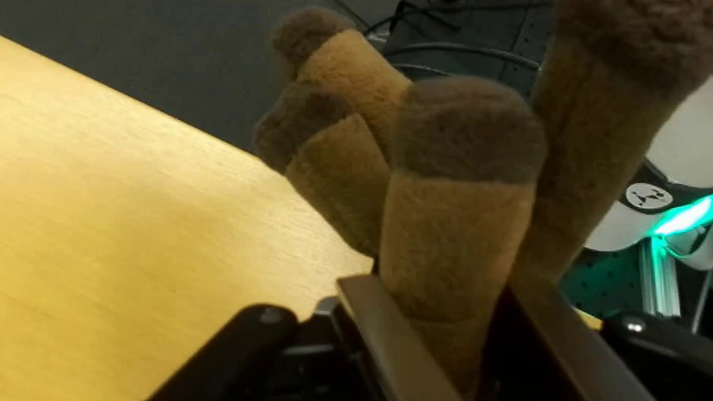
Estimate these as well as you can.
viewer distance to pixel [133, 22]: 1.687 m
depth of pixel [487, 177]: 0.098 m
farther from lens, pixel [60, 21] or pixel [188, 299]: pixel [60, 21]
farther item, pixel [221, 70] vs pixel [360, 307]: pixel [221, 70]
